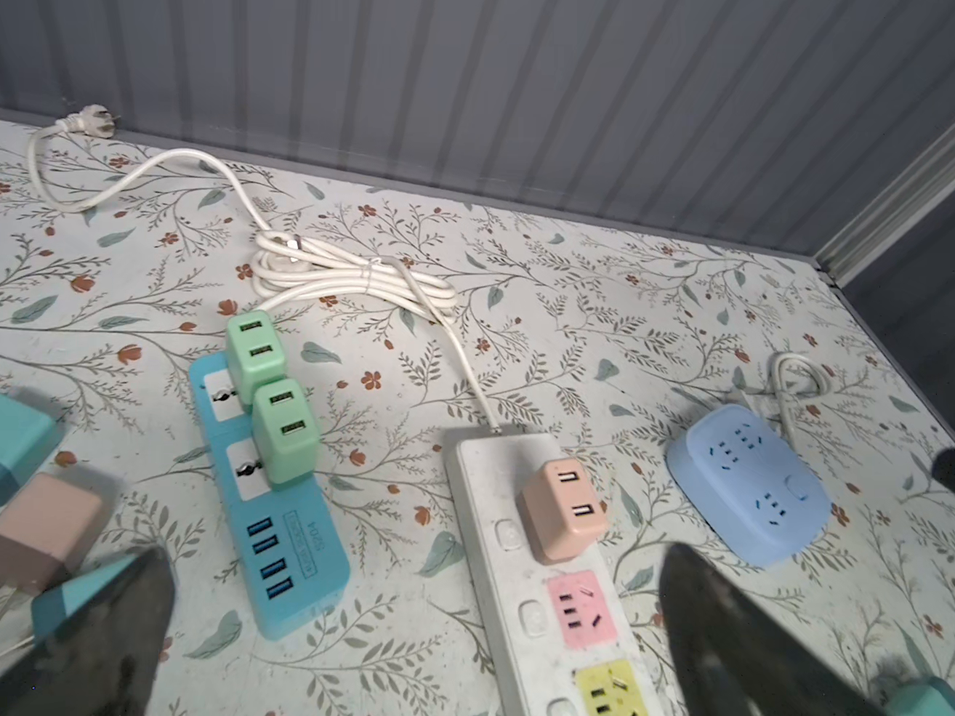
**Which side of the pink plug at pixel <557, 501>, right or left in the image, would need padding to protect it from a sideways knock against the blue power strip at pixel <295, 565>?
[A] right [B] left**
[B] left

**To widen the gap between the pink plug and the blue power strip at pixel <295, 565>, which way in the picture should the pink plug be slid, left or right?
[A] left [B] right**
[B] right

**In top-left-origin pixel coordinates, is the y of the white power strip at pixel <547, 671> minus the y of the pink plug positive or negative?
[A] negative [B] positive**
[B] positive

